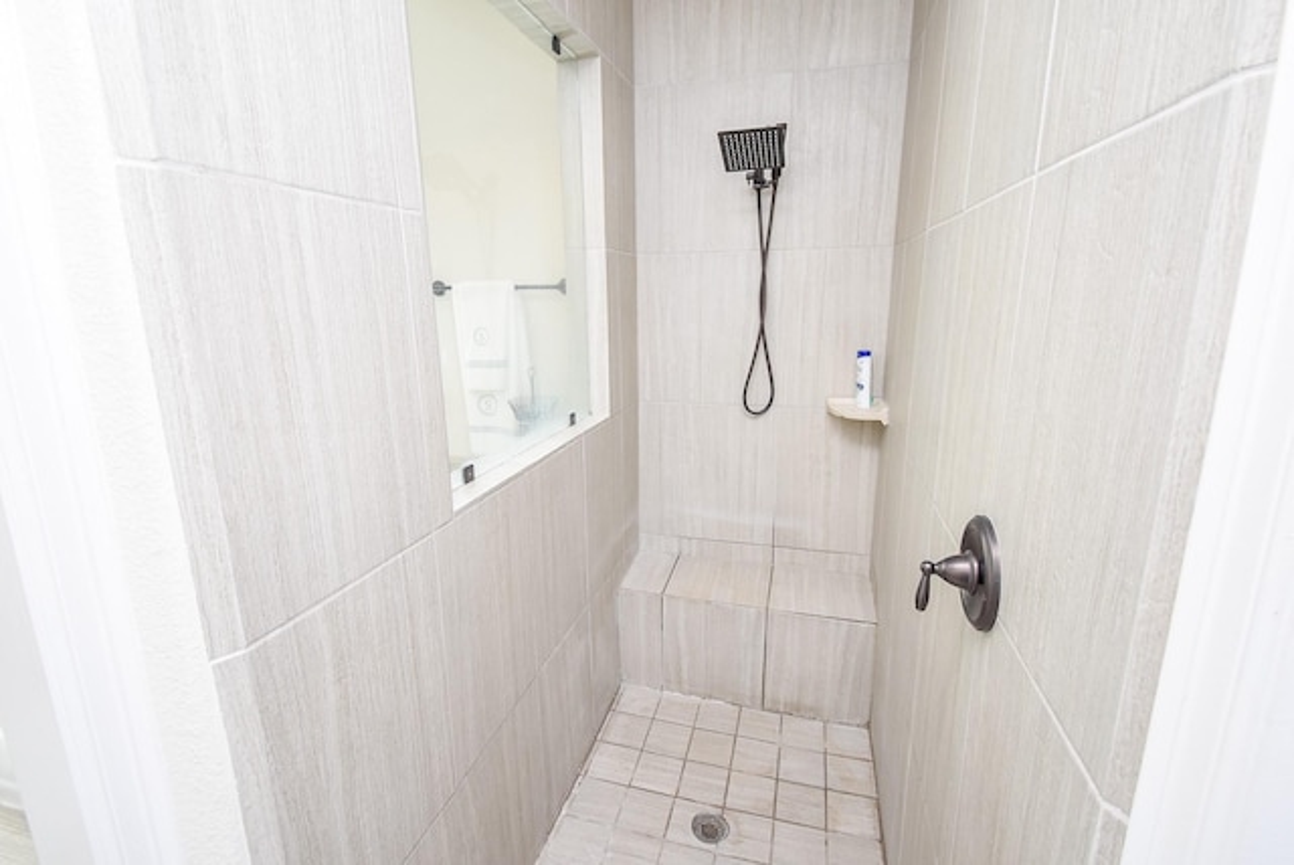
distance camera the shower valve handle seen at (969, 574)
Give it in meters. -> That's 0.977 m.
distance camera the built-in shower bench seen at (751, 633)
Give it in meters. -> That's 2.263 m.
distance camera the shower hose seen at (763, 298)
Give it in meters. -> That's 2.290 m.
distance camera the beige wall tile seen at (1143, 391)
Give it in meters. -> That's 0.627 m.
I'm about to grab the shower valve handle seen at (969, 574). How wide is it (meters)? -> About 0.156 m across.
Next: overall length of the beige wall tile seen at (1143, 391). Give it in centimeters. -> It's about 65.5 cm long.
